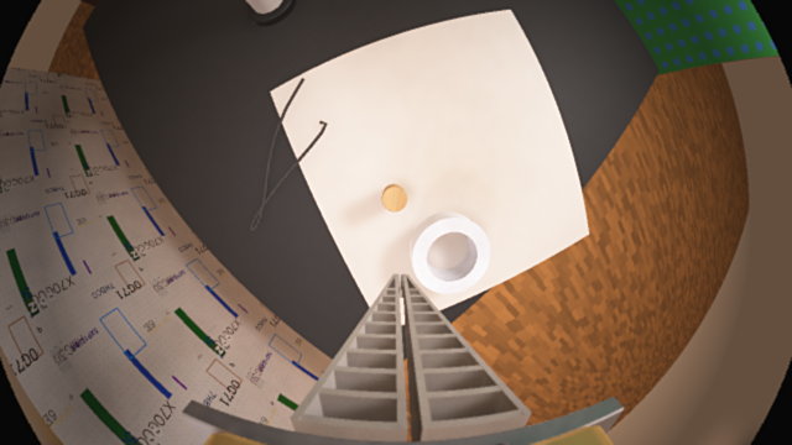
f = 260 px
The roll of tape at (462,270) is positioned to the gripper's right.
Point (348,24) is positioned to the gripper's left.
Point (318,144) is positioned to the gripper's left.
